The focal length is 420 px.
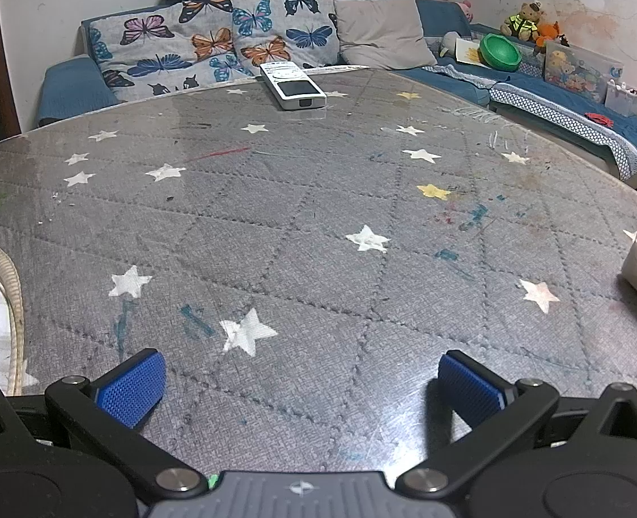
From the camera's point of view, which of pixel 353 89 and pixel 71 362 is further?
pixel 353 89

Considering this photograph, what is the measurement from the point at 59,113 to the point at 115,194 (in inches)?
34.07

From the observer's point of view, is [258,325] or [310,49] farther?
[310,49]

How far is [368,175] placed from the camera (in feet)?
0.901

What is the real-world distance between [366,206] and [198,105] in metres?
0.250

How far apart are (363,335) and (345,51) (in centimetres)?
199.6

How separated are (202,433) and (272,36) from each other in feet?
5.994

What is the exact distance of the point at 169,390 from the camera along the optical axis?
5.58 inches

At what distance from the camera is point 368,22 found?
6.225 ft

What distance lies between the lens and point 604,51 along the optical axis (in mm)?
1827

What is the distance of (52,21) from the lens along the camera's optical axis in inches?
52.11

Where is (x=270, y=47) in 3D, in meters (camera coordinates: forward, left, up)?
(1.644, 0.199, 0.909)

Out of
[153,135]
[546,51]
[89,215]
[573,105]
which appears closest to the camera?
[89,215]

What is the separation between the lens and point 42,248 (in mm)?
206

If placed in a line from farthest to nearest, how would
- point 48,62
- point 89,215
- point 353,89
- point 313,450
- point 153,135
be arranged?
point 48,62
point 353,89
point 153,135
point 89,215
point 313,450

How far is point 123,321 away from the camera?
0.167m

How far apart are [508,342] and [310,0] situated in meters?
1.993

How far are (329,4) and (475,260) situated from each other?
1.981 meters

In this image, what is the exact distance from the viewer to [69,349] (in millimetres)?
152

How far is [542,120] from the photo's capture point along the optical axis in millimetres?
1534

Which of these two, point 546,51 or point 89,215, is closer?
point 89,215

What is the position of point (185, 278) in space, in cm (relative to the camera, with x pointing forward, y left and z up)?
(19.0, 6.2, -0.9)

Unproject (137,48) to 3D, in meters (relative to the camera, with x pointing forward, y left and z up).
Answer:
(1.378, 0.693, 0.820)
